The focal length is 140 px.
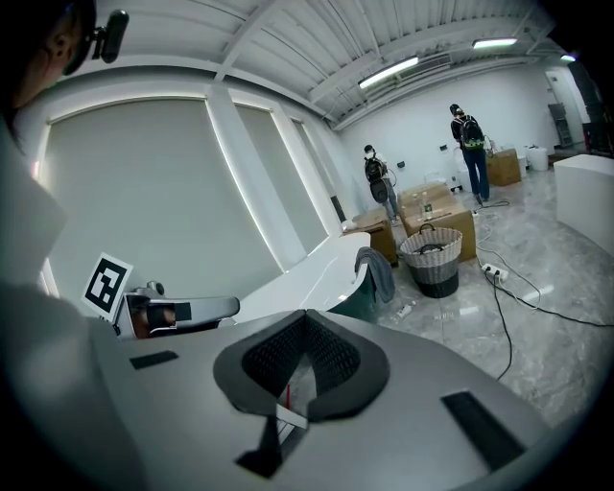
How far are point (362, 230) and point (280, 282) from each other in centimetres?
93.1

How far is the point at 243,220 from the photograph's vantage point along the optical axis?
45.68 inches

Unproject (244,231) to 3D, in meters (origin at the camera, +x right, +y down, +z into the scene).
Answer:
(-0.536, -0.076, 1.143)

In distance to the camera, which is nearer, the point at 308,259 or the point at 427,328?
the point at 427,328

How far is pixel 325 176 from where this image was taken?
8.353 feet

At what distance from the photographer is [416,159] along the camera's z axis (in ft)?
8.692

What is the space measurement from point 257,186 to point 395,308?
146.6 cm

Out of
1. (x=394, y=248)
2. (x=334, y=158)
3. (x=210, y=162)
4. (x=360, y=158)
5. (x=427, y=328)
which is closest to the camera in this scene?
(x=427, y=328)

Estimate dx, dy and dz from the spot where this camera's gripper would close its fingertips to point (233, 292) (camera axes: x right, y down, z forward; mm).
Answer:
(-527, 312, 826)

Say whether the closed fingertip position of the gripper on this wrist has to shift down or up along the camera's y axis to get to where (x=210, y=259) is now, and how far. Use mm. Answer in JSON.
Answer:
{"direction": "down", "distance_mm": 75}

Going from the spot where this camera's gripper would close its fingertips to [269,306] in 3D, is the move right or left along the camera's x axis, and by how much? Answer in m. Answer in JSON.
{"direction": "left", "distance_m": 0.246}

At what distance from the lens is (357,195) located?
295.8 cm

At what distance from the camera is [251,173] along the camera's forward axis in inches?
44.27

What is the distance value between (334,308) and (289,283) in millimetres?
709

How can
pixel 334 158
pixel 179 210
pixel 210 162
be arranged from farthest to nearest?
pixel 334 158 > pixel 210 162 > pixel 179 210

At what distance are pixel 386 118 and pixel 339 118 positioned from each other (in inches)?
47.12

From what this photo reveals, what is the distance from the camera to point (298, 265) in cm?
121.0

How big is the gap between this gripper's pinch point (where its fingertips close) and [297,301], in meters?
1.041

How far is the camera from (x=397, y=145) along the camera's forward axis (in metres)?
2.740

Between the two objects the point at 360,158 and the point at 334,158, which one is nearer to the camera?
the point at 334,158

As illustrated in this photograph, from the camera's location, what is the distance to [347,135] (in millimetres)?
3230

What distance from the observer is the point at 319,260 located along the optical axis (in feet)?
4.587

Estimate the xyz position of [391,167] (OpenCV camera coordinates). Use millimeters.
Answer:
(2028, -1795, 3044)

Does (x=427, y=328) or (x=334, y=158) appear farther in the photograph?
(x=334, y=158)

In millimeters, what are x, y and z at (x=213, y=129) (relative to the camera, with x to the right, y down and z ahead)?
(-921, -1072, 1047)

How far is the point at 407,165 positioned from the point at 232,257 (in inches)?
154.64

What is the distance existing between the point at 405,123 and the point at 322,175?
2472 millimetres
